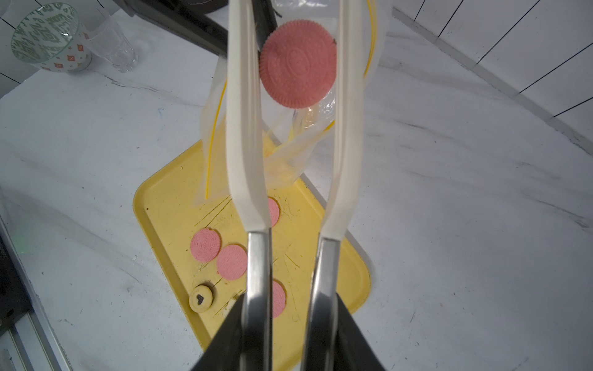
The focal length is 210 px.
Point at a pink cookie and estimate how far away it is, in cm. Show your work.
Position in the image: (204, 245)
Opposite edges: (192, 238), (218, 251)
Apparent size = sqrt((218 - 192)^2 + (251 - 238)^2) = 29 px
Physical size: about 4.2 cm
Distance = focal length * physical size / apparent size = 210 * 4.2 / 29 = 30.4 cm
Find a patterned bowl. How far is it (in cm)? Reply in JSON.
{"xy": [48, 35], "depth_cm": 37.6}
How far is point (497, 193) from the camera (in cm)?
28.4
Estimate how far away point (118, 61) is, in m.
0.362
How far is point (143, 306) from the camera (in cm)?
28.4
